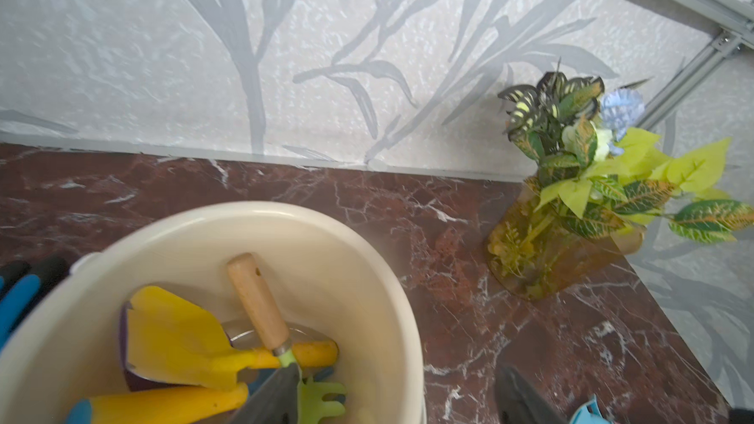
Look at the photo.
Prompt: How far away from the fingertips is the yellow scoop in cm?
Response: 18.0 centimetres

